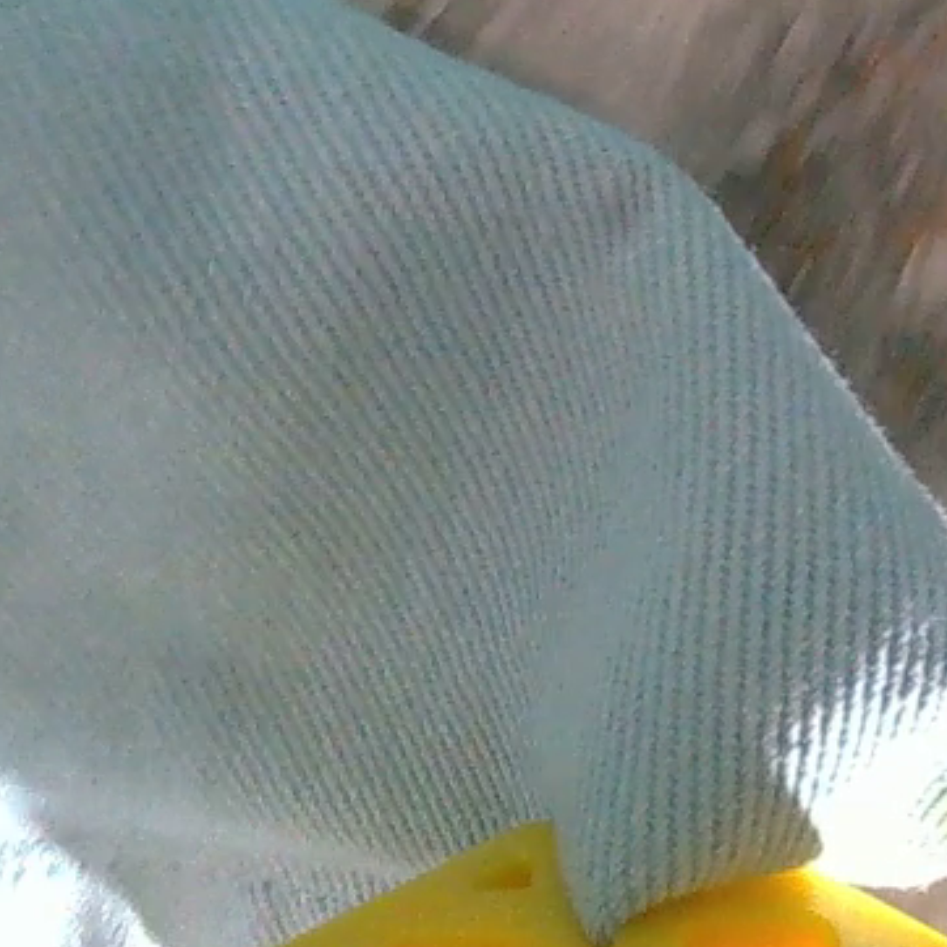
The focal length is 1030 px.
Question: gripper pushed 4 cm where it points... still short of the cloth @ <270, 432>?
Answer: No.

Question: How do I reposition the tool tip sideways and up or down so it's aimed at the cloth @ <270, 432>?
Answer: Left 3.2 cm, up 3.3 cm.

